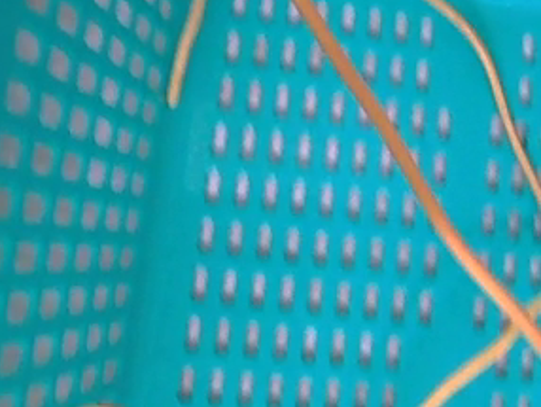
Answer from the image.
Operator: Calculate the distance from point (422, 110) to the teal basket floor at (292, 267).
Robot: 67 mm.
Operator: How far is the teal basket floor at (292, 267) from where the picture was taken?
Robot: 238 mm.
Operator: distance camera point (418, 154)
Robot: 241 mm.
Operator: how far away is point (137, 201) from the camera in this shot
Robot: 224 mm.
Operator: how far is point (296, 182) from point (137, 201) in real life
Robot: 50 mm.
